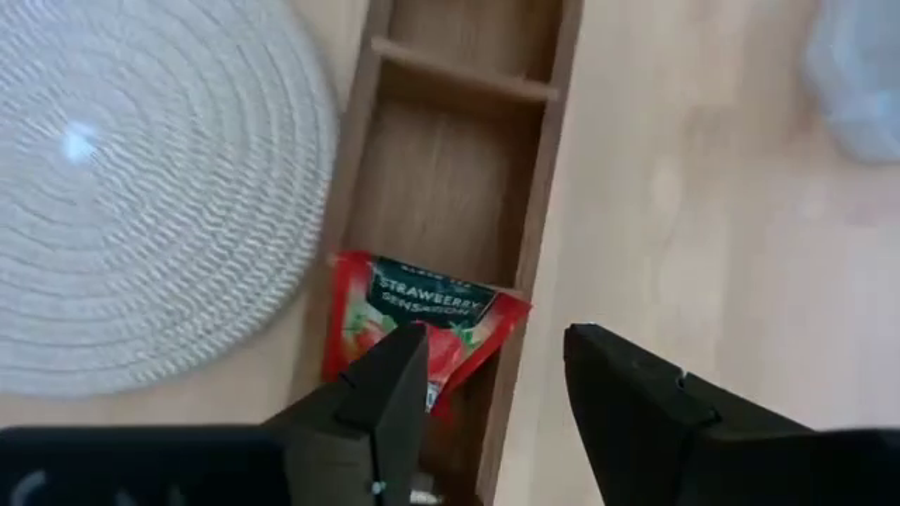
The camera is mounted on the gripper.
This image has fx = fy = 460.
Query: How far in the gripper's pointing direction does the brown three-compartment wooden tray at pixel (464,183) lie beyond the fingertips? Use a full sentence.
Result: Only counting the approach direction, the brown three-compartment wooden tray at pixel (464,183) is forward of the fingertip plane by 10.2 cm.
